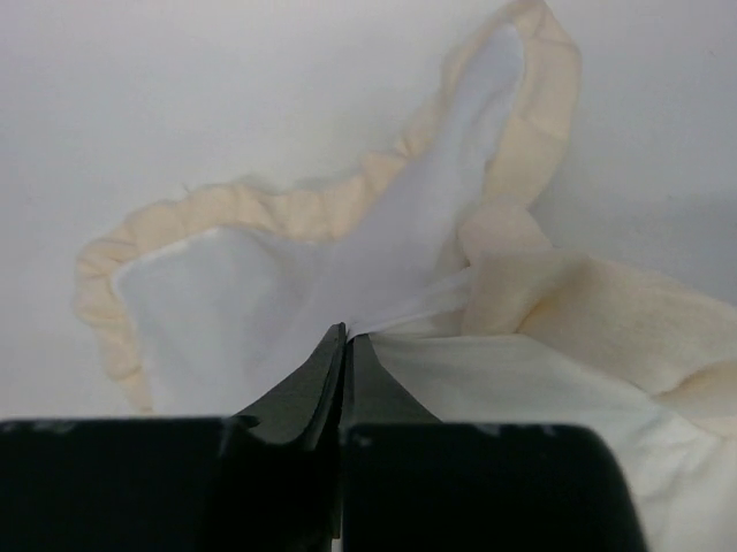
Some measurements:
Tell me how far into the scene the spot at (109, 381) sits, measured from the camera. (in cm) 41.2
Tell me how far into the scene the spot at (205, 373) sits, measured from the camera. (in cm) 36.8
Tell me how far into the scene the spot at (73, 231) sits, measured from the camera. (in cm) 42.2
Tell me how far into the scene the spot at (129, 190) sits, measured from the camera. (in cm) 41.6
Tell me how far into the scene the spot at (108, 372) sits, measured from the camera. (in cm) 40.4
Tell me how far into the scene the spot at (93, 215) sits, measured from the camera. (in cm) 41.8
